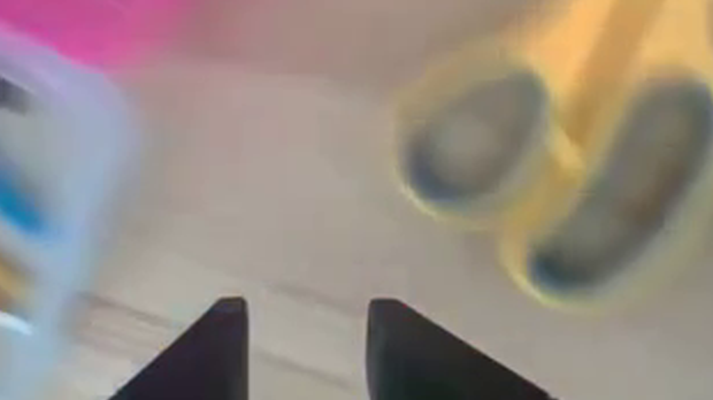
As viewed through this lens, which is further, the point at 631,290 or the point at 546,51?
the point at 631,290

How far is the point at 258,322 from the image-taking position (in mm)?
250

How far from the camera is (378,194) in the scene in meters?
0.220

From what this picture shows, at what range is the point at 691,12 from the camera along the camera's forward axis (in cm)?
17.4

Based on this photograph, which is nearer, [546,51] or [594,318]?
[546,51]

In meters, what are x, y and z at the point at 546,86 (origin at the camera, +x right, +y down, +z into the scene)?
(0.044, -0.027, 0.185)

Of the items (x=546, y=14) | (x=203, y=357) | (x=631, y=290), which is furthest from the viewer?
(x=631, y=290)

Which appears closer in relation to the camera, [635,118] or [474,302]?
[635,118]

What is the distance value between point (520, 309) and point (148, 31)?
137mm

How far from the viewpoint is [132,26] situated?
21.8 centimetres

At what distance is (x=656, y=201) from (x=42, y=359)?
0.749 ft

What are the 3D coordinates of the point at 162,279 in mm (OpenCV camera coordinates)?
(-69, 28, 253)

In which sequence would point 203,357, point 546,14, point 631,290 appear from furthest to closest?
point 631,290 > point 546,14 > point 203,357

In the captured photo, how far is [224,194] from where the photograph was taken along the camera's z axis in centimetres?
23.4

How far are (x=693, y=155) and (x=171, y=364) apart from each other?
0.155 m

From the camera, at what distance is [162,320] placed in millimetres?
260

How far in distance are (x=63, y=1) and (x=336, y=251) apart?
11.6 cm

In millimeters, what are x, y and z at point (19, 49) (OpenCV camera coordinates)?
(-111, -50, 230)

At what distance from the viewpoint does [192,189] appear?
9.29 inches

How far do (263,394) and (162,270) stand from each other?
5.8 cm

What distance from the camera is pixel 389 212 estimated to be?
22.1 cm

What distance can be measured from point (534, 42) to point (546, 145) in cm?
2.6

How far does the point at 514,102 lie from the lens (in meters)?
0.194
